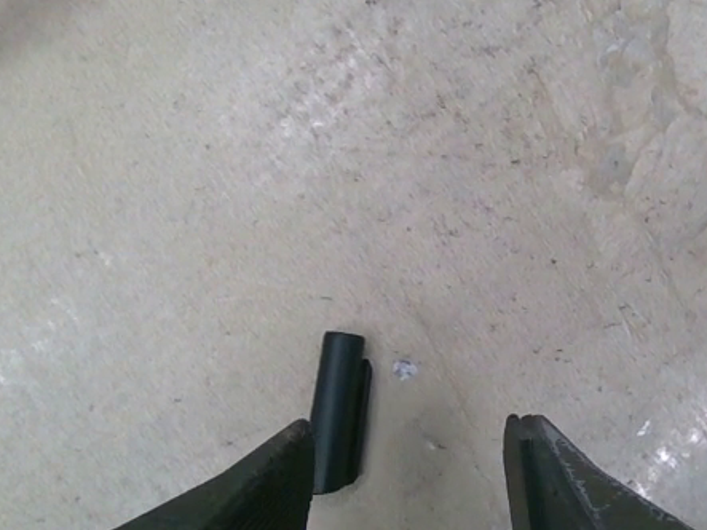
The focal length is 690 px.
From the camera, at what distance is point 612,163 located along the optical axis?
0.187 meters

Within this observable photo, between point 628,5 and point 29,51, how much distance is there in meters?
0.168

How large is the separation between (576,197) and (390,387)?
7.4cm

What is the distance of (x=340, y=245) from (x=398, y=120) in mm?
38

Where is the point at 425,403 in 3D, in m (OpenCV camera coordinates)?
(0.019, 0.037, 0.181)

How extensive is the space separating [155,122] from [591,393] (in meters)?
0.140

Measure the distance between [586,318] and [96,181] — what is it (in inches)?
5.44

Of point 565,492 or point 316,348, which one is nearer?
point 565,492

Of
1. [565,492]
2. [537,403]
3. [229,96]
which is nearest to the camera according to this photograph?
[565,492]

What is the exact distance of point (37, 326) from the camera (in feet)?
0.634

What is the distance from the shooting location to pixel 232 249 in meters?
0.192

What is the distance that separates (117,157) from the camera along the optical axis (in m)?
0.199

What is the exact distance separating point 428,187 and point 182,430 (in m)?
0.092

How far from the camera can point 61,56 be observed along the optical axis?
0.674 feet

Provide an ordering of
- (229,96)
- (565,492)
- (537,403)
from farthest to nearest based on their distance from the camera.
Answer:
(229,96)
(537,403)
(565,492)

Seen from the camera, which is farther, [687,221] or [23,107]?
[23,107]

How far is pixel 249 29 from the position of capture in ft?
0.664

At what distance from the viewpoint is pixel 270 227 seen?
19.2cm

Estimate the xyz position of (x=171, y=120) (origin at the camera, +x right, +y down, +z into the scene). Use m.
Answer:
(-0.049, -0.039, 0.200)

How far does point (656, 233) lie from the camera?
0.183 meters

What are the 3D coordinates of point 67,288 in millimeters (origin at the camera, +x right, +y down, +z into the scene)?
(-75, 7, 194)

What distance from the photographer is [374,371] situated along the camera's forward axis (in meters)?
0.184

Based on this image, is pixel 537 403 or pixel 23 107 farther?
pixel 23 107
